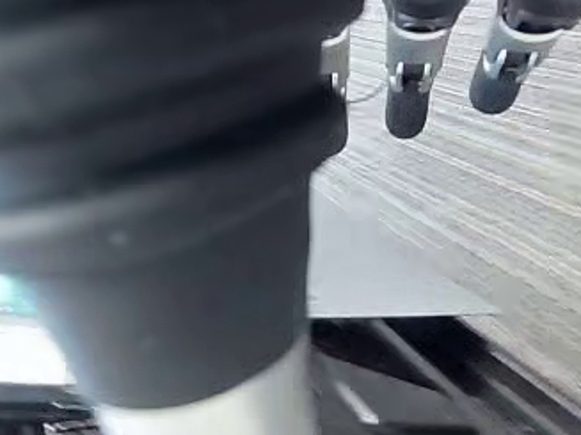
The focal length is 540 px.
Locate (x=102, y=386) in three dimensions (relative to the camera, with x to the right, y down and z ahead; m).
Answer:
(-0.025, 0.023, 0.074)

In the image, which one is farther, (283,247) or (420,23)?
(420,23)

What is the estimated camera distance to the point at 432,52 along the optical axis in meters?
0.152

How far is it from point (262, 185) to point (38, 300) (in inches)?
1.22

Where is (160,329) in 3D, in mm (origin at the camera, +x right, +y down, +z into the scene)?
(-16, 14, 69)

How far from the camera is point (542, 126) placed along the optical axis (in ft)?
2.319

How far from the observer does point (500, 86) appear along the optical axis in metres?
0.179

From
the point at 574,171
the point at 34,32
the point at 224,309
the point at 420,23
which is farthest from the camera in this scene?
the point at 574,171

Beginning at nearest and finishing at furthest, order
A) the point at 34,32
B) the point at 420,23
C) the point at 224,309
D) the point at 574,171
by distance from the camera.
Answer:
the point at 34,32 < the point at 224,309 < the point at 420,23 < the point at 574,171

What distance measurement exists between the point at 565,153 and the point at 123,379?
0.720m

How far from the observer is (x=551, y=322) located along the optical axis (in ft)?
2.187

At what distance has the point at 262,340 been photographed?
0.077m

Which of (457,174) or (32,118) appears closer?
(32,118)

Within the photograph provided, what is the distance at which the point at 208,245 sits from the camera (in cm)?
6.4

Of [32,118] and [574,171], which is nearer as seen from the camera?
[32,118]

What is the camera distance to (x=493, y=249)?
29.21 inches

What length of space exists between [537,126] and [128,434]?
2.441 feet

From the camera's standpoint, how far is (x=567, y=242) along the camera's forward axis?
0.661m

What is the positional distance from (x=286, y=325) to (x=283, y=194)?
2.2cm

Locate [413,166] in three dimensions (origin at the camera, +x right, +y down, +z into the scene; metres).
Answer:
(0.204, -0.086, 0.874)

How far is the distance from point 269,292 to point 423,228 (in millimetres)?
796

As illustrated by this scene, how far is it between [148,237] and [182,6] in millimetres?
25

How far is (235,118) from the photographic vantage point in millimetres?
60
